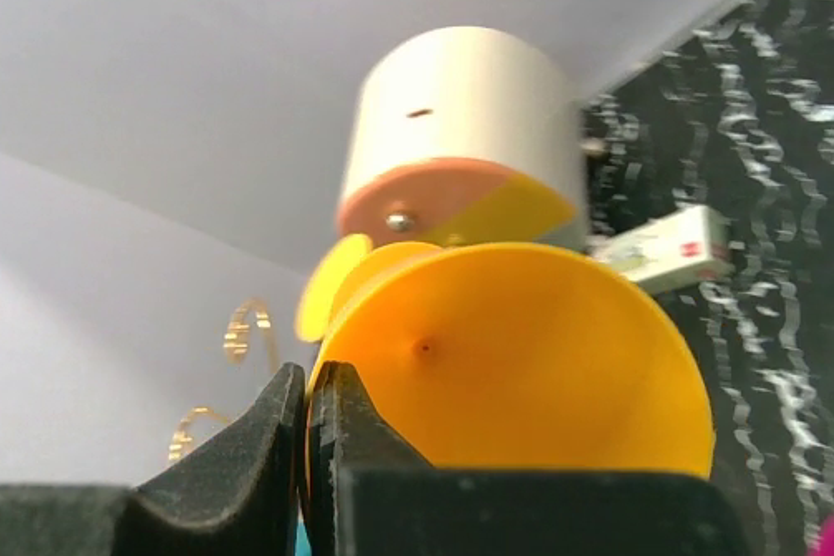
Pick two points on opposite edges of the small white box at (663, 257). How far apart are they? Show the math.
Real span ≈ 6.3 cm
Edge pixels: (654, 221), (671, 290)
Apparent span = √((671 − 654)² + (290 − 221)²) = 71 px
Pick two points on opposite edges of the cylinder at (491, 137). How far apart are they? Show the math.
Real span ≈ 21.7 cm
Edge pixels: (354, 134), (579, 139)
Apparent span = √((579 − 354)² + (139 − 134)²) = 225 px
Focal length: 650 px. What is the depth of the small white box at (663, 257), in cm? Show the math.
Depth = focal length × real span / apparent span = 650 × 6.3 / 71 = 57.7 cm
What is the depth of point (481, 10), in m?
0.70
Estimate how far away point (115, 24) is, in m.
0.76
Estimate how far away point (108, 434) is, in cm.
90.3
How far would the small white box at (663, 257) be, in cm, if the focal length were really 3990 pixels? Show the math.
Depth = focal length × real span / apparent span = 3990 × 6.3 / 71 = 354.0 cm
